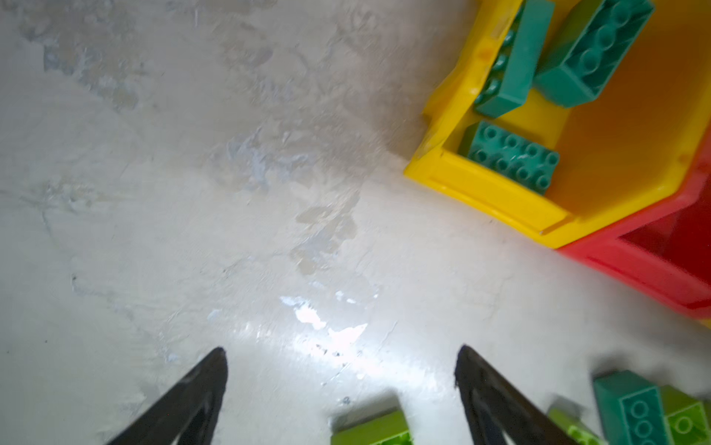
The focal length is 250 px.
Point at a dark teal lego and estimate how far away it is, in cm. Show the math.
Location: (497, 149)
Opposite edges: (464, 134), (552, 175)
Apparent span = √((552 - 464)² + (175 - 134)²) = 97 px
Real span ≈ 6.8 cm
Depth = focal length × real span / apparent span = 250 × 6.8 / 97 = 17.5 cm
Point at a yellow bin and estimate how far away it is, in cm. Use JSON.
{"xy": [626, 139], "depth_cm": 14.9}
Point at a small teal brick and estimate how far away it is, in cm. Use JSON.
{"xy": [509, 81], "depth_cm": 16.4}
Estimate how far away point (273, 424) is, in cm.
20.7
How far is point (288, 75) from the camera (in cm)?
19.3
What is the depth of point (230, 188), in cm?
19.6
